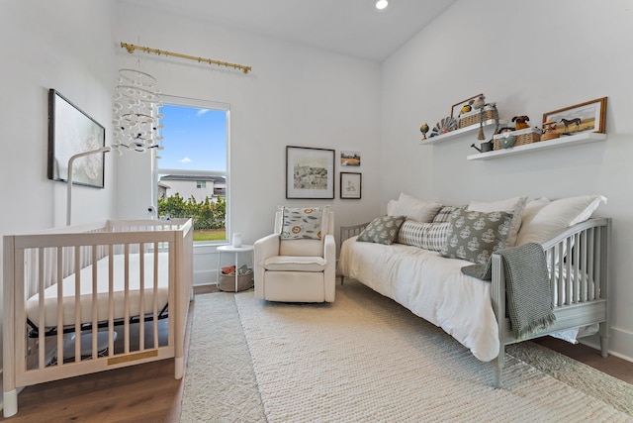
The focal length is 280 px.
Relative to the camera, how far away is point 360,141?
13.1ft

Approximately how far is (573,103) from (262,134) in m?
2.92

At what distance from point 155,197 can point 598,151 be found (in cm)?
388

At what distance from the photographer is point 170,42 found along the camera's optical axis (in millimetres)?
3059

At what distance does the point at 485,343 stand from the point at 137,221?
2.75m

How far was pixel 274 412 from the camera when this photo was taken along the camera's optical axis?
1257 millimetres

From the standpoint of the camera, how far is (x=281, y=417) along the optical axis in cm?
123

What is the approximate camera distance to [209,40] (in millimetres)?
3213

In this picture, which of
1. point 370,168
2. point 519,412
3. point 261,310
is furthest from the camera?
point 370,168

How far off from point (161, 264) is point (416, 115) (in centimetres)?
316

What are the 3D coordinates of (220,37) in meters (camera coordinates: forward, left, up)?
(3.26, 1.13, 2.03)

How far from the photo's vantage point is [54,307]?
131cm

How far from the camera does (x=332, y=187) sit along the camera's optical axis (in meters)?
3.85

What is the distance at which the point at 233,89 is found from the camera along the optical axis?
334cm

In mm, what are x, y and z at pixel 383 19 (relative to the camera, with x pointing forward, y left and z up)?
(3143, -752, 2161)

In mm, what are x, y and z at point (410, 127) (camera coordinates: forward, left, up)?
(3537, -1198, 1066)

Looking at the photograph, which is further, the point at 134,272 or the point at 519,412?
the point at 134,272

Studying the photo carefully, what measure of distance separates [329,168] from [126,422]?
3178 millimetres

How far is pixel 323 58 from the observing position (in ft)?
12.3

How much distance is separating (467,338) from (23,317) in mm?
2146

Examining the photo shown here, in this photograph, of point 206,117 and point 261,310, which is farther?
point 206,117

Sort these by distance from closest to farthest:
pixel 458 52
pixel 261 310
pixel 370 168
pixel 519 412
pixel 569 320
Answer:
pixel 519 412
pixel 569 320
pixel 261 310
pixel 458 52
pixel 370 168

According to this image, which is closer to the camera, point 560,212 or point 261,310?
point 560,212
